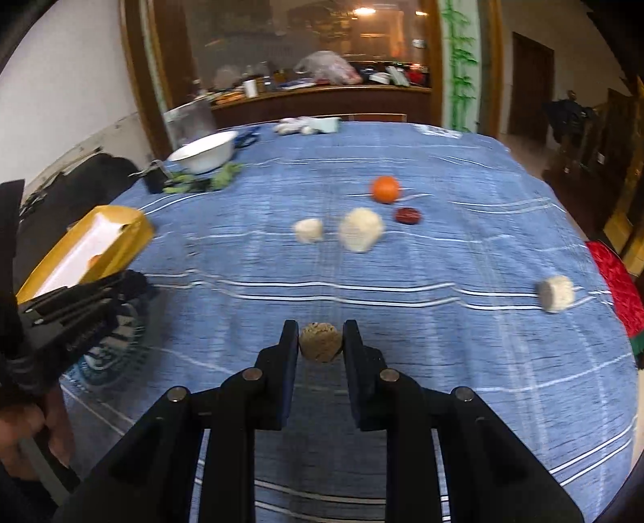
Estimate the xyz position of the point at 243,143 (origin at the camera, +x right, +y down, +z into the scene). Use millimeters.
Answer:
(-190, -291, 543)

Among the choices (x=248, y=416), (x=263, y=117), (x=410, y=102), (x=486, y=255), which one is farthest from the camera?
(x=263, y=117)

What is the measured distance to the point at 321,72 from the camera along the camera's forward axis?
0.773 meters

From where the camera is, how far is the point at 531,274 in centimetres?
18.0

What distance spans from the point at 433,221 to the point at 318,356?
215 mm

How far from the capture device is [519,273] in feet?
0.611

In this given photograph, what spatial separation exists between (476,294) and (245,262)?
0.216m

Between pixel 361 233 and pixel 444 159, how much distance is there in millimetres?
279

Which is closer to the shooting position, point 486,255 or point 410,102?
point 486,255

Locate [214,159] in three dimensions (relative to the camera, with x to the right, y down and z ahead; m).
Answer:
(-0.209, -0.199, 0.424)

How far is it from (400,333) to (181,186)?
43.7 centimetres

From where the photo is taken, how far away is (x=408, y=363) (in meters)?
0.149

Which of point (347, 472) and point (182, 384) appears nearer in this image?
point (347, 472)

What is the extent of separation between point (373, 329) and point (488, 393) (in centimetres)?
9.7

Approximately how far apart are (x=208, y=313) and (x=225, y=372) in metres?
0.061

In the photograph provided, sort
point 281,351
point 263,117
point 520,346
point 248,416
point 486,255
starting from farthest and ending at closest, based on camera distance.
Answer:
point 263,117
point 486,255
point 520,346
point 281,351
point 248,416

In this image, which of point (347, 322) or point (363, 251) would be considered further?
point (363, 251)

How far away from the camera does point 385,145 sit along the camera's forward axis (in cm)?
43.8

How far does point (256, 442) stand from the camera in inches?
4.66

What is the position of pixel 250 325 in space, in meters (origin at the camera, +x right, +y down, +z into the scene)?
(-0.056, 0.050, 0.185)

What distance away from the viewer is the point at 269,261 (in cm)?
23.7

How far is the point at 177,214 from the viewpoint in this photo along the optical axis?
31.8 centimetres

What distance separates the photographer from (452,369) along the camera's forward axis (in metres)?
0.140
